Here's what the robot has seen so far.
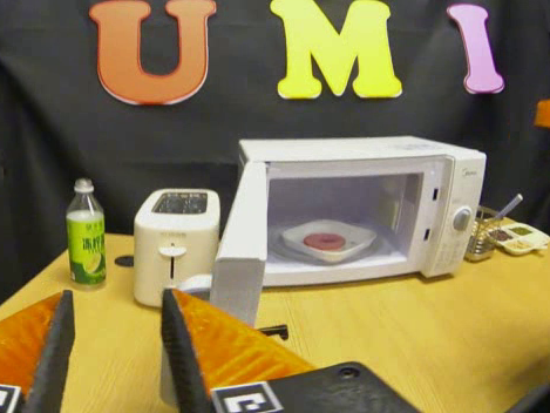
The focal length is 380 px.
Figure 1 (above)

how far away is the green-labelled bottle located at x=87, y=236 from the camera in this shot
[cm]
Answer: Its depth is about 50.3 cm.
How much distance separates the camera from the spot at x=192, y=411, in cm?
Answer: About 8.1 cm from the camera.
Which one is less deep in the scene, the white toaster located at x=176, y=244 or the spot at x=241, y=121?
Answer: Going with the white toaster located at x=176, y=244.
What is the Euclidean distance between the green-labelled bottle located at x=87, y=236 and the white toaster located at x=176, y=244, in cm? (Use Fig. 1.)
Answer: Around 14.3 cm, point to point.
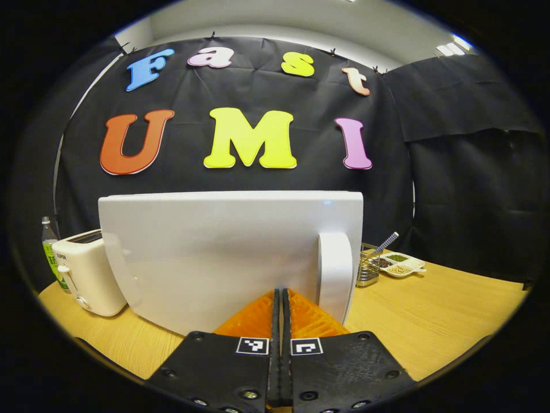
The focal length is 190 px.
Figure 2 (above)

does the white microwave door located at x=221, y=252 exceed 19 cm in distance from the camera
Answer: No
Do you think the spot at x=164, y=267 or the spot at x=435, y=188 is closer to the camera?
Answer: The spot at x=164, y=267.
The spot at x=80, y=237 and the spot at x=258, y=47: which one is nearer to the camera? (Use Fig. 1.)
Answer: That would be the spot at x=80, y=237.
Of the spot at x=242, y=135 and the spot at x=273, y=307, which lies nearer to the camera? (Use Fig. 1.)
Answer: Pretty sure it's the spot at x=273, y=307.
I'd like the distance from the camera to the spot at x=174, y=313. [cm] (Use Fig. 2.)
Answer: Depth: 13.8 cm.
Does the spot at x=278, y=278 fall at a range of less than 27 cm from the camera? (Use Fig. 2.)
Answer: Yes
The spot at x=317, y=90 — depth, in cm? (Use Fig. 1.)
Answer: Around 86.5 cm.
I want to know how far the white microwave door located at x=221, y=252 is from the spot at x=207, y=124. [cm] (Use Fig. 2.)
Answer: approx 59.8 cm
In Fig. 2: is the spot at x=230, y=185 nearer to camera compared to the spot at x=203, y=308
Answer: No
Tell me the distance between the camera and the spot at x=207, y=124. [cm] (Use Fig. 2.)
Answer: Its depth is about 56.0 cm.
